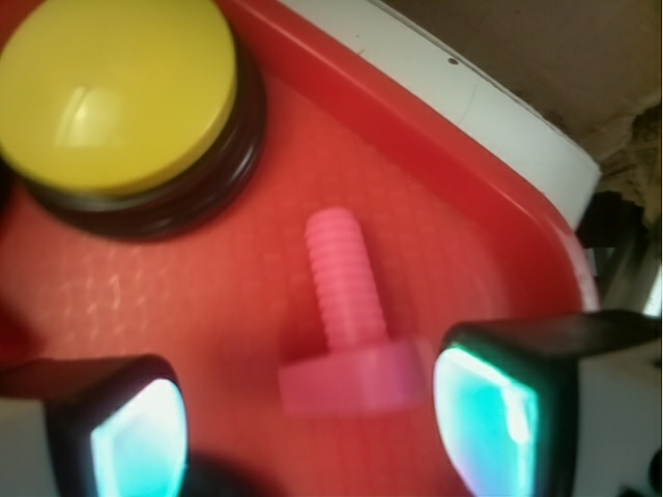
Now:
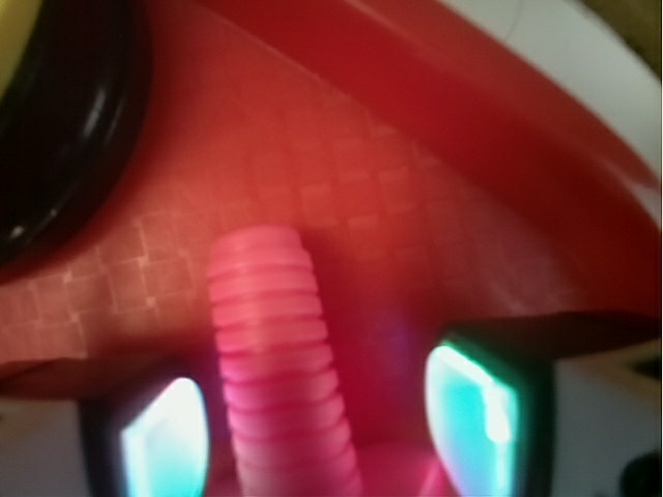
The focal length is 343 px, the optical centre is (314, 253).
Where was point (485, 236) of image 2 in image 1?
[449, 229]
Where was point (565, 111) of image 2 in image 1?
[487, 161]
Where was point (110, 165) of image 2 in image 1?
[248, 176]
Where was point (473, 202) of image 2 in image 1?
[442, 210]
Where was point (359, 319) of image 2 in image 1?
[379, 272]
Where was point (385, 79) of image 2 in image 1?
[397, 141]
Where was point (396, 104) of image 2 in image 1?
[401, 154]
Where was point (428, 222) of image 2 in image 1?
[417, 219]
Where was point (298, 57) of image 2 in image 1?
[348, 125]
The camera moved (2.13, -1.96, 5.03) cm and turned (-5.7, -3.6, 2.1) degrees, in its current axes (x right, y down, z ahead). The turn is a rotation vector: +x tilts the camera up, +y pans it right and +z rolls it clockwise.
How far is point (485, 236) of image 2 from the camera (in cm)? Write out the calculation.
Same point in image 1: (449, 229)
Lens distortion: small
Corrected for the turn = (449, 229) rotated by (5.7, 3.6, -2.1) degrees = (475, 188)
Parallax in y = 188 − 236 = -48 px
Pixels from centre = 188 − 253 = -65 px
Depth = (focal length × move down − pixels from centre × move ahead) / parallax = (343 × (-1.96) − (-65) × 5.03) / (-48) = (-672.28 − (-326.95)) / (-48) = -345.33 / (-48) = 7.2 cm
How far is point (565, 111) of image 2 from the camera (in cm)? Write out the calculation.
Same point in image 1: (487, 161)
Lens distortion: too large to triangulate
Depth by eye ≈ 5.3 cm
